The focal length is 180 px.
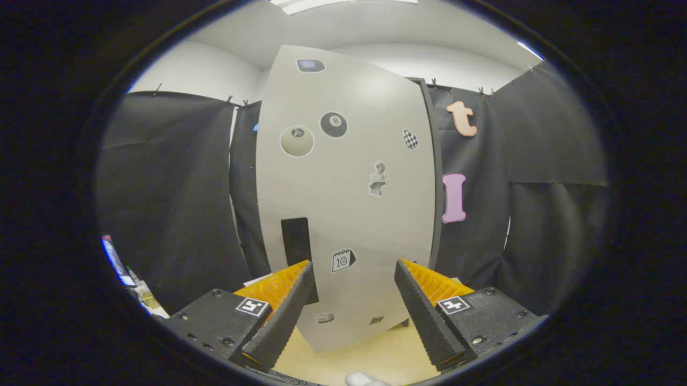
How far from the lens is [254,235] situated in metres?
1.031

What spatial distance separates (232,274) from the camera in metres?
0.906

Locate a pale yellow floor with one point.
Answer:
[370,356]

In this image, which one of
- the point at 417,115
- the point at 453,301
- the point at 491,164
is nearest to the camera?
the point at 453,301

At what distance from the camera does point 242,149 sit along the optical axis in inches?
40.72

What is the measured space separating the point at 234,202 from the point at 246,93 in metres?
1.065

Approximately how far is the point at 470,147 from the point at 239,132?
62.27 inches

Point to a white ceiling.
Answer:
(375, 32)

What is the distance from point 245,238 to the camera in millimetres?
1041

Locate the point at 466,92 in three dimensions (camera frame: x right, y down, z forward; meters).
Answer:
(0.833, -0.871, 0.784)

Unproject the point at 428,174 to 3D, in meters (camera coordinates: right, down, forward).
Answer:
(0.180, -0.066, 0.364)

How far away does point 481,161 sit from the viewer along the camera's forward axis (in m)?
0.834

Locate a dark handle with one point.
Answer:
(296, 241)

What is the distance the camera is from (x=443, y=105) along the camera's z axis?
0.837 metres

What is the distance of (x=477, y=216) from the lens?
2.847ft

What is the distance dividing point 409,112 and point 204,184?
118.1 cm

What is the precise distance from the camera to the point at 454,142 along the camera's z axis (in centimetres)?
85.1

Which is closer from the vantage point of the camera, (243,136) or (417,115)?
(417,115)

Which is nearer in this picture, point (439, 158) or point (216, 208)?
point (439, 158)

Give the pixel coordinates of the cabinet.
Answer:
[343, 203]

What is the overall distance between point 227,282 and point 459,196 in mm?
1610
